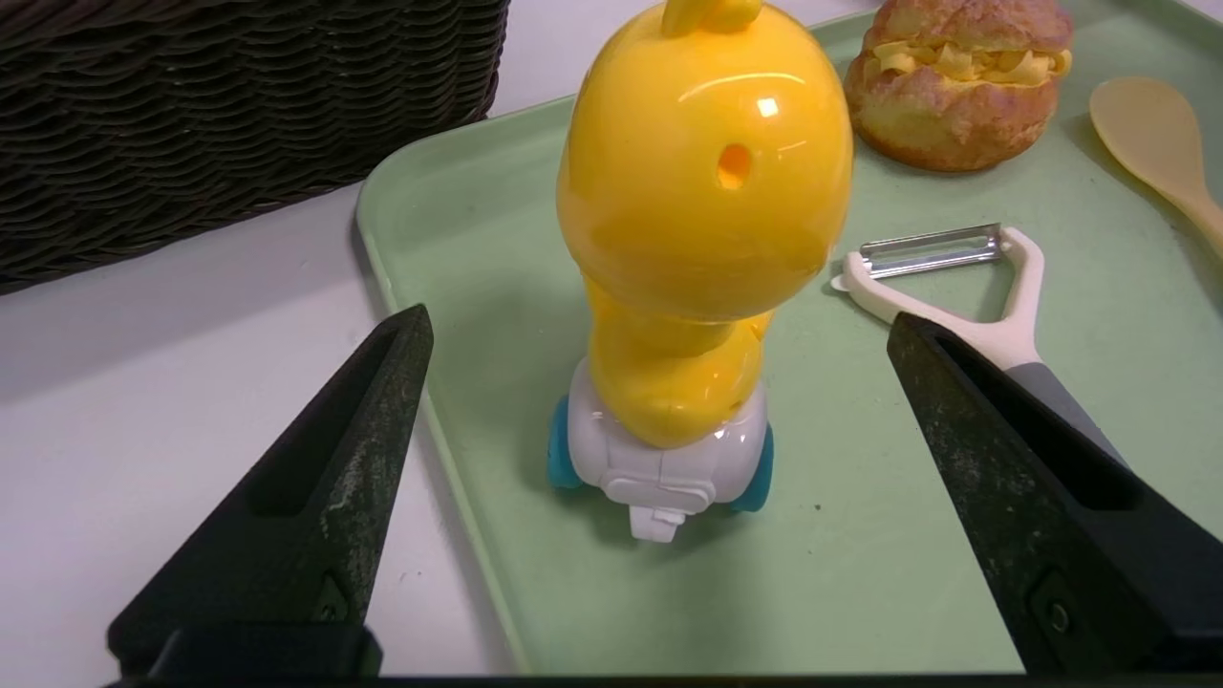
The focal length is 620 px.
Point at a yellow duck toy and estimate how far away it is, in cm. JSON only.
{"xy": [707, 163], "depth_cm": 8.3}
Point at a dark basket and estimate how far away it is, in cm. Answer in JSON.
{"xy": [197, 111], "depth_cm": 18.2}
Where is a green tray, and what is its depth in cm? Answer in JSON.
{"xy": [829, 584], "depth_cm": 15.8}
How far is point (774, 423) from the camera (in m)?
0.183
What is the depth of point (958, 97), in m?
0.215
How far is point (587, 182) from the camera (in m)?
0.094
